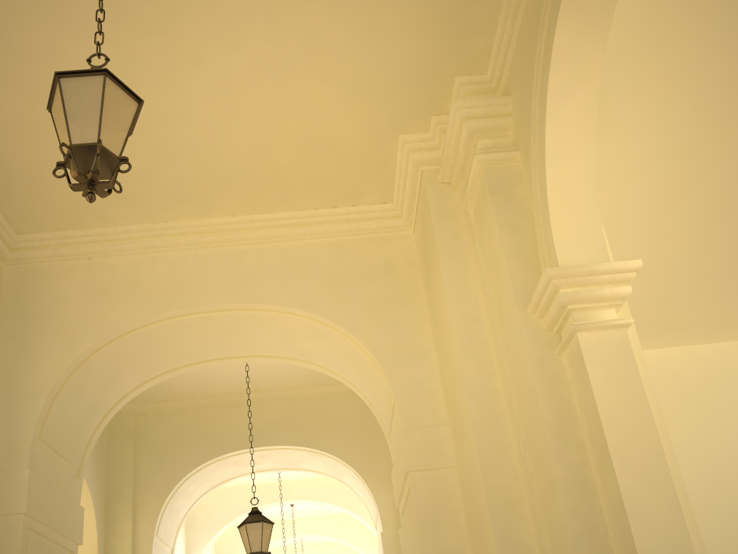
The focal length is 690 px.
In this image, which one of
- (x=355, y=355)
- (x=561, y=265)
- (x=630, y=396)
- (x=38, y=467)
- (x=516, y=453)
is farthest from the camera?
(x=355, y=355)

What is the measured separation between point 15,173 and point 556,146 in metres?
4.97

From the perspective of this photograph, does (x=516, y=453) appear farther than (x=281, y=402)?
No

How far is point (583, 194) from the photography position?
17.0ft

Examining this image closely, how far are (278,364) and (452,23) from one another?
6.17 metres

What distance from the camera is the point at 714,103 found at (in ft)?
24.2

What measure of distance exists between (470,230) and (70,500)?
504 centimetres

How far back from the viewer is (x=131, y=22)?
18.6ft

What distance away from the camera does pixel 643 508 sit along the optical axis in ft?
13.5

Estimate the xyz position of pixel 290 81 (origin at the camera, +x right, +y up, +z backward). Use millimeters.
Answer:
(-682, 1663, -6311)

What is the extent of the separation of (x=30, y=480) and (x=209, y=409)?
5215 millimetres

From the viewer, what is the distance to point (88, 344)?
7.01 metres

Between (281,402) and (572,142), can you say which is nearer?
(572,142)

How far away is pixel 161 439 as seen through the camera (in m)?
11.1

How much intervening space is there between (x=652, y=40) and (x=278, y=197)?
3804 mm

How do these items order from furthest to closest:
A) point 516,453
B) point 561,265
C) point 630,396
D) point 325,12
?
point 325,12 → point 516,453 → point 561,265 → point 630,396

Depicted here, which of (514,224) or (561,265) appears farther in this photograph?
(514,224)

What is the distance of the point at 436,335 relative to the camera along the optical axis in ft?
22.7

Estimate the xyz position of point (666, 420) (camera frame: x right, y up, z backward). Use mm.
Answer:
(5047, -2428, -11488)

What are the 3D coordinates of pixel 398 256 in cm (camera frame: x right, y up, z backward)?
(32, 22, -770)

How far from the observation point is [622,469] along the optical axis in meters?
4.24

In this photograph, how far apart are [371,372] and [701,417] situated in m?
7.14

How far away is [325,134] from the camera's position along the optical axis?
687 cm
